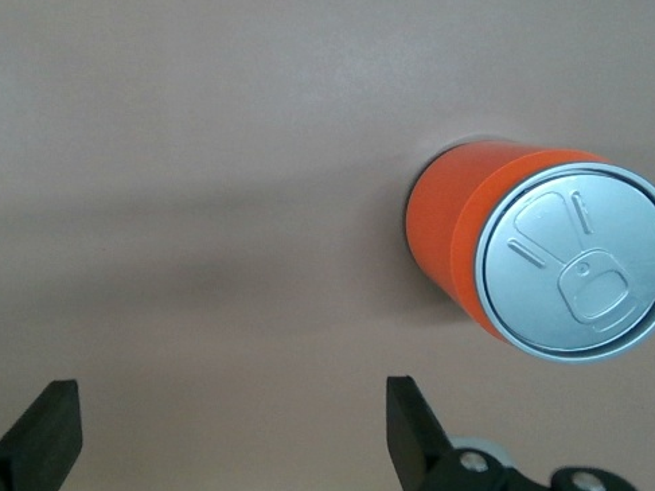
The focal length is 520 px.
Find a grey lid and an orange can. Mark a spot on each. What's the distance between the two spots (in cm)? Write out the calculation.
Grey lid: pixel (580, 261), depth ≈ 41.2 cm
Orange can: pixel (556, 246), depth ≈ 41.3 cm
Difference across the image ≈ 2.3 cm
Depth difference = 41.3 - 41.2 = 0.1 cm
Distance = √(difference across the image² + depth difference²) = √(2.3² + 0.1²) = 2.3 cm
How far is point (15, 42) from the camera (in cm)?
59.4
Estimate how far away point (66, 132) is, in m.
0.609
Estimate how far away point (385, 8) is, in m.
0.580
